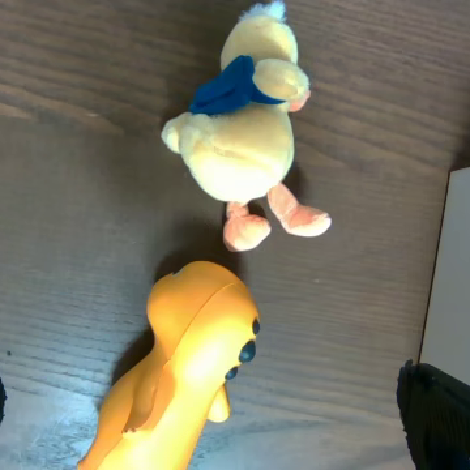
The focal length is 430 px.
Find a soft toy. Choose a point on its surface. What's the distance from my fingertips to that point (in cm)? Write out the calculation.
Where the fingertips would meet: at (192, 386), depth ≈ 9.5 cm
Soft toy: at (233, 139), depth ≈ 23.5 cm
Ahead = object depth - fingertip depth = 23.5 - 9.5 = 14.0 cm
Right of the fingertips ≈ 2.1 cm
Down from the fingertips ≈ -8.7 cm
Straight-line distance = √(ahead² + right² + down²) = √(14.0² + 2.1² + (-8.7)²) = 16.6 cm
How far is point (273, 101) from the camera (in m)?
0.24
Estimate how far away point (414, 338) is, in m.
0.31
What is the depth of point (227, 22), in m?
0.30
